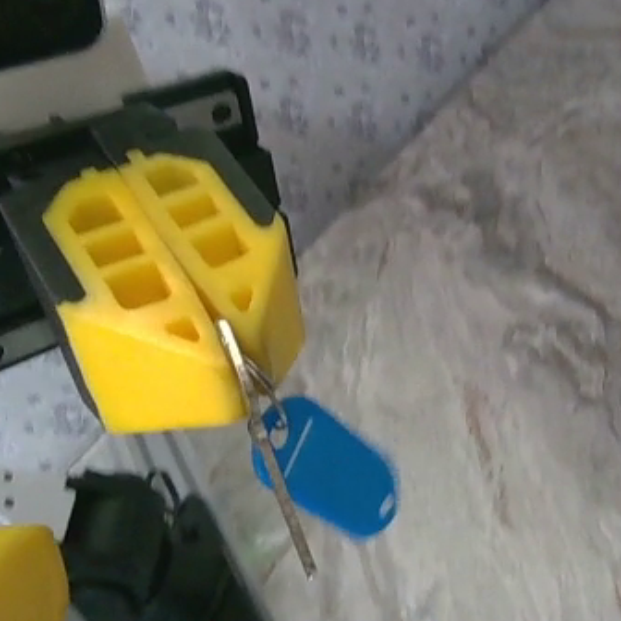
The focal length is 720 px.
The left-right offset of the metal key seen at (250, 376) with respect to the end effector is 3.3 cm to the left.
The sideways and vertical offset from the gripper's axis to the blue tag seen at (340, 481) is 1.7 cm to the left and 4.5 cm down.
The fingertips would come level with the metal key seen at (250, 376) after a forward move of 5.2 cm.
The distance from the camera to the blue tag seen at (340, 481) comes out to 17.2 cm.
